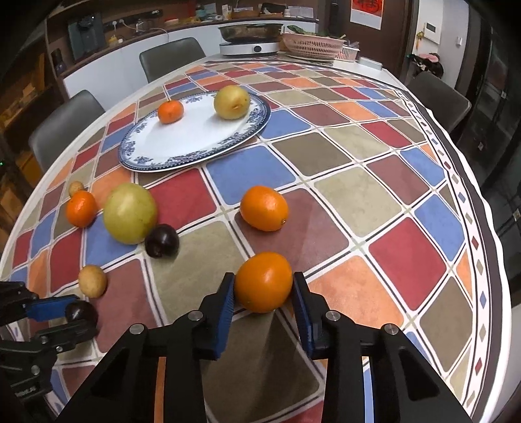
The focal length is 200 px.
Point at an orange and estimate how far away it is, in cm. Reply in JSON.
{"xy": [263, 284], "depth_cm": 10.0}
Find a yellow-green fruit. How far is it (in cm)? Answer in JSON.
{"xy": [131, 209], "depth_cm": 12.1}
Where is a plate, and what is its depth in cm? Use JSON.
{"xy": [152, 146], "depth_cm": 21.8}
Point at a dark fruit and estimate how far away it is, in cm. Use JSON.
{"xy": [161, 243], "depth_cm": 12.3}
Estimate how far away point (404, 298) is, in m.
0.115
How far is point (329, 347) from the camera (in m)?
0.065
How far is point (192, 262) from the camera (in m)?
0.137
